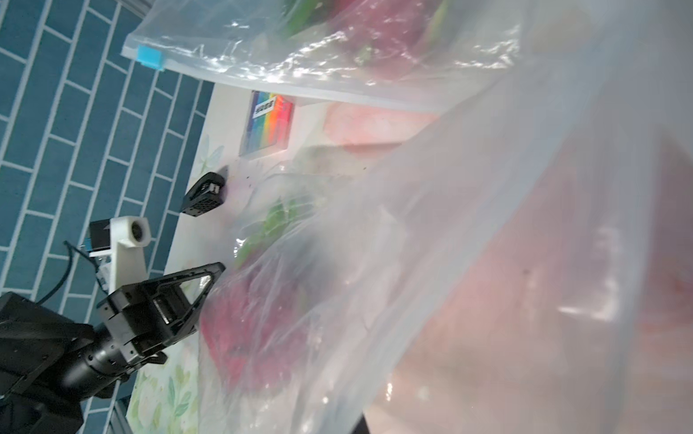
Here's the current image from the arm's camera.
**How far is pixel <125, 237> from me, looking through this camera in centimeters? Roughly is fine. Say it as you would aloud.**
thirty centimetres

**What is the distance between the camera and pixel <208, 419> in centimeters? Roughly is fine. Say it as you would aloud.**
thirty-seven centimetres

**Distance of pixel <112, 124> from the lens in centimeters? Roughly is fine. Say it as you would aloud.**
fifty-eight centimetres

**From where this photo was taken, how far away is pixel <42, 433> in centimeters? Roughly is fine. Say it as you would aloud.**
twenty-six centimetres

